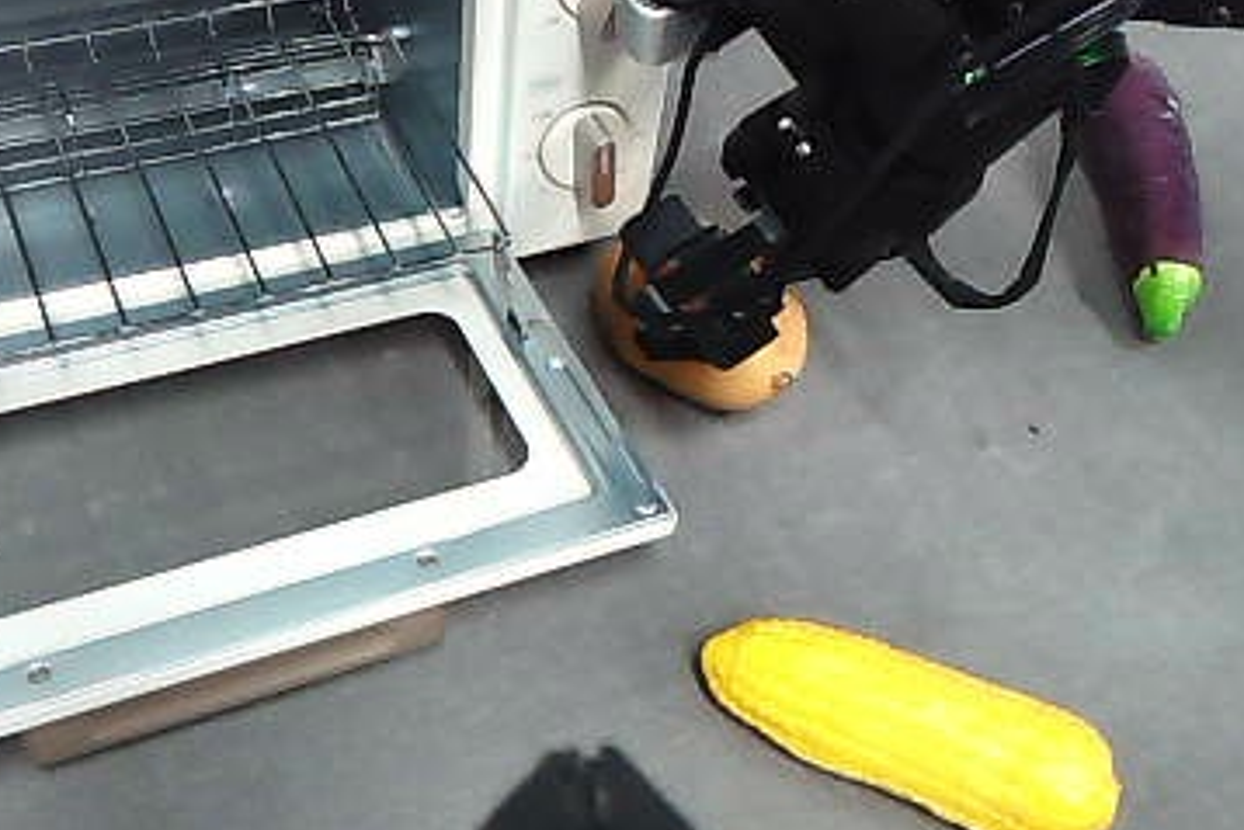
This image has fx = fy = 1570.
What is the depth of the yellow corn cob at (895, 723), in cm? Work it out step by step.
Actual size ≈ 13.5 cm
Edge pixels: (702, 646), (1112, 809)
Apparent size = sqrt((1112 - 702)^2 + (809 - 646)^2) = 441 px
Depth = focal length * actual size / apparent size = 1570 * 13.5 / 441 = 48.1 cm
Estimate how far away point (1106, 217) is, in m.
0.700
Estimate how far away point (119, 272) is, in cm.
57.5
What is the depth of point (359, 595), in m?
0.491
